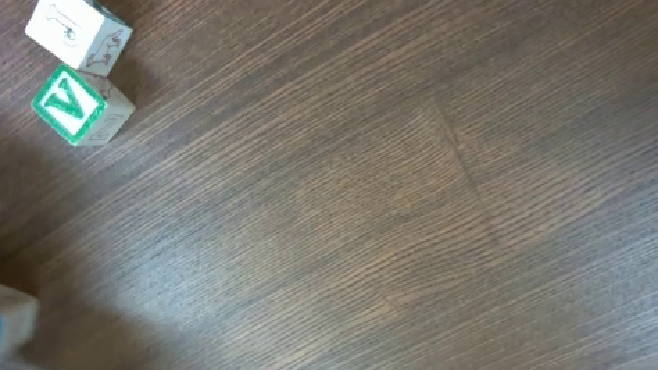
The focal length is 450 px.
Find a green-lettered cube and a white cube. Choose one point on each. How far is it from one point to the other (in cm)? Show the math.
Green-lettered cube: at (81, 105), depth ≈ 22.3 cm
White cube: at (75, 27), depth ≈ 21.4 cm
Gap in the image plane ≈ 3.5 cm
Depth gap = 22.3 − 21.4 = 0.9 cm
Total distance = √(gap in the image plane² + depth gap²) = √(3.5² + 0.9²) = 3.6 cm
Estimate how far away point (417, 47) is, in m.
0.240
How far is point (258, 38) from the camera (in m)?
0.241
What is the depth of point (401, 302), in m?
0.275
